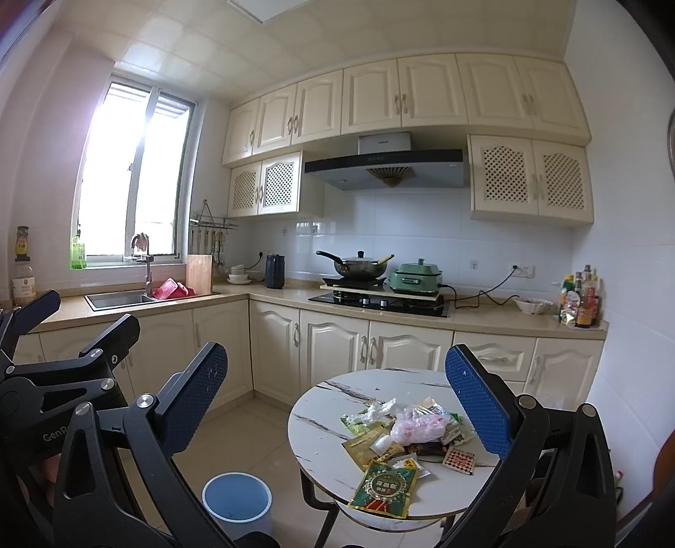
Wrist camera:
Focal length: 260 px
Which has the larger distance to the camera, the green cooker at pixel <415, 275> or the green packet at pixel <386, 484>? The green cooker
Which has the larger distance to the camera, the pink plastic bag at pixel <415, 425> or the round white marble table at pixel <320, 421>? The round white marble table
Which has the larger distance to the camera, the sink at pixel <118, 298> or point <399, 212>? Point <399, 212>
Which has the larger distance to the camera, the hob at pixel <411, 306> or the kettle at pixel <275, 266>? The kettle
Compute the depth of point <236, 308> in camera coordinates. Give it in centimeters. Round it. 146 cm
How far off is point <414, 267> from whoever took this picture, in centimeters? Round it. 121 cm
